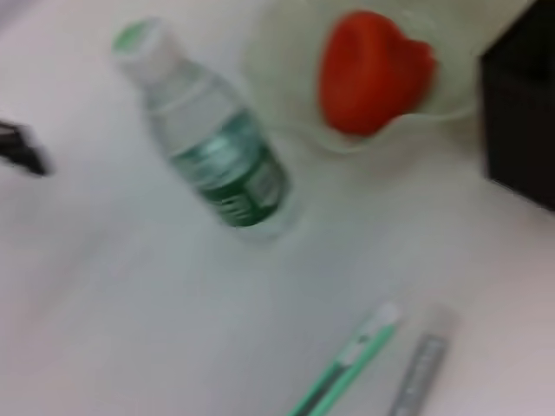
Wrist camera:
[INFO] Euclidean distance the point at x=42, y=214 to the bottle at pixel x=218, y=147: 26 cm
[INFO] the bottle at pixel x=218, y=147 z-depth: 30 cm
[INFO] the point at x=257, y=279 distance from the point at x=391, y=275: 9 cm
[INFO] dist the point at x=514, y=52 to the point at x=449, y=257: 13 cm
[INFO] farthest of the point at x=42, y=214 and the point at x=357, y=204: The point at x=42, y=214
